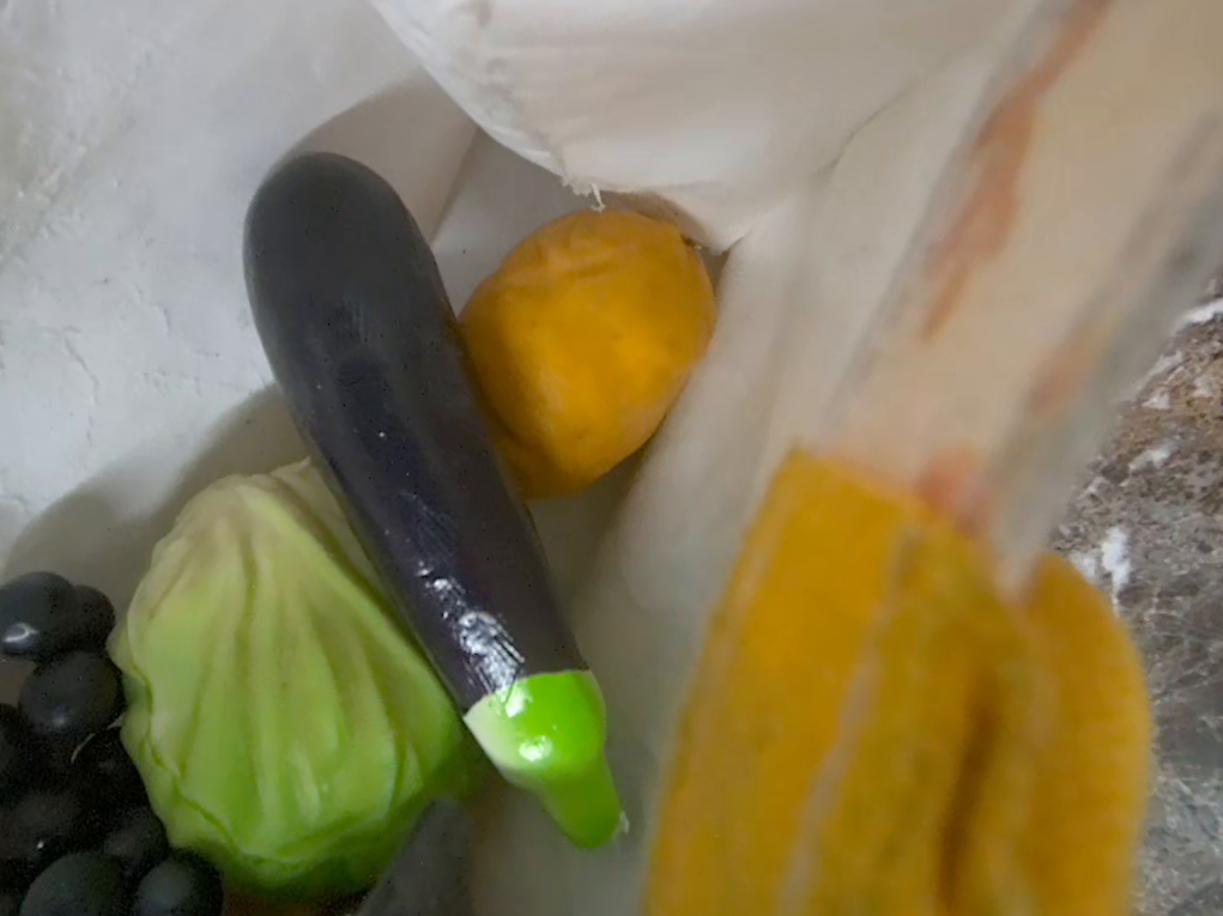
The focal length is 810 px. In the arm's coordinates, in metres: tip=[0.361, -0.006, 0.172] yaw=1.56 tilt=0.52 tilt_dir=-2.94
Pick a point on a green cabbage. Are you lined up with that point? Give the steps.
Green cabbage: at (297, 739)
Going straight down, the gripper lands at: (622, 571)
Gap right in the image ≈ -0.054 m
Gap up in the image ≈ -0.008 m
Image right, in the arm's axes = (cos(yaw), sin(yaw)) = (cos(1.56), sin(1.56)) = (0.011, 1.000)
Image up, in the arm's axes = (-sin(yaw), cos(yaw)) = (-1.000, 0.011)
Move = gap right × image right + gap up × image up = -0.054 × (0.011, 1.000) + (-0.008) × (-1.000, 0.011) = (0.007, -0.054) m
New position = tip + move = (0.361, -0.006) + (0.007, -0.054) = (0.368, -0.060) m
Length of the move = √(0.007² + (-0.054)²) = 0.054 m
Lined up (within 0.02 m)? 0.054 ≥ 0.02, so no
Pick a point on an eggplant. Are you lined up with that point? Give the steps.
Eggplant: at (352, 310)
Going straight down, the gripper lands at: (622, 571)
Gap right in the image ≈ -0.039 m
Gap up in the image ≈ 0.063 m
Image right, in the arm's axes = (cos(yaw), sin(yaw)) = (cos(1.56), sin(1.56)) = (0.011, 1.000)
Image up, in the arm's axes = (-sin(yaw), cos(yaw)) = (-1.000, 0.011)
Move = gap right × image right + gap up × image up = -0.039 × (0.011, 1.000) + 0.063 × (-1.000, 0.011) = (-0.063, -0.038) m
New position = tip + move = (0.361, -0.006) + (-0.063, -0.038) = (0.298, -0.044) m
Length of the move = √((-0.063)² + (-0.038)²) = 0.074 m
Lined up (within 0.02 m)? 0.074 ≥ 0.02, so no
